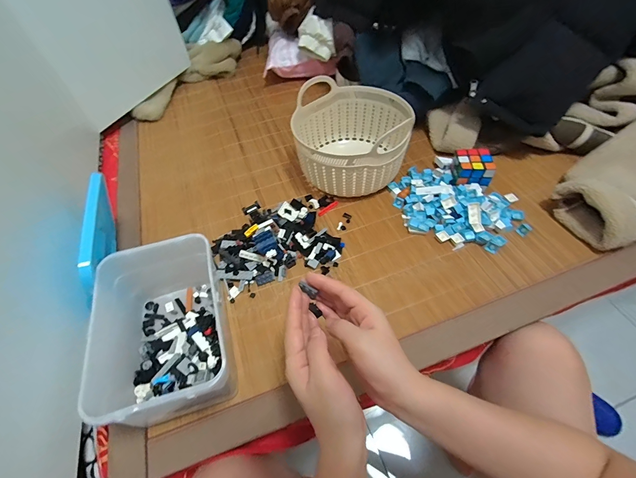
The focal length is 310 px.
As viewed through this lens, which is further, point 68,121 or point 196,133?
point 196,133

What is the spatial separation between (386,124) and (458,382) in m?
0.684

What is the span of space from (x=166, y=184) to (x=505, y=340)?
712mm

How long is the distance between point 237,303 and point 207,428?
176 millimetres

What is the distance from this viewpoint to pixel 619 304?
939mm

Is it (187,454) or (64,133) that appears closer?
(187,454)

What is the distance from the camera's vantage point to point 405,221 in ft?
1.907

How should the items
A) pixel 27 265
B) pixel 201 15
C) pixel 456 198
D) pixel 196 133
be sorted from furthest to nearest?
pixel 201 15 > pixel 196 133 > pixel 456 198 > pixel 27 265

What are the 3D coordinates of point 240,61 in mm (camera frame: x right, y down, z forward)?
(-249, -570, 984)

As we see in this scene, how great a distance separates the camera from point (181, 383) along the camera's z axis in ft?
1.198

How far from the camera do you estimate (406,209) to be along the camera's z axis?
1.951ft

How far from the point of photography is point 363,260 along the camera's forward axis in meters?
0.541

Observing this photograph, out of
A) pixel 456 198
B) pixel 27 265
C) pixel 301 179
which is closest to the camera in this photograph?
pixel 27 265

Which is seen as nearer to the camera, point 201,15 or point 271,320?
point 271,320

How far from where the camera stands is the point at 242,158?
28.43 inches

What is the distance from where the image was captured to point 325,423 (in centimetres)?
27.4

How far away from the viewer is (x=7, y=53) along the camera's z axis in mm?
521

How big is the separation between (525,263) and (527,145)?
29.5 centimetres

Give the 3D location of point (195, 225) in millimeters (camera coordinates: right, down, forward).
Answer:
(-245, -26, 607)

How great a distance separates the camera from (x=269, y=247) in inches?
19.75

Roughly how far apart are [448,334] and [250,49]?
105.1 centimetres

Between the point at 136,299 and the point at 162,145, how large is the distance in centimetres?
44.2

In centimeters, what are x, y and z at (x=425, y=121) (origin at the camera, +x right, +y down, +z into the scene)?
(25.2, -27.7, 73.9)
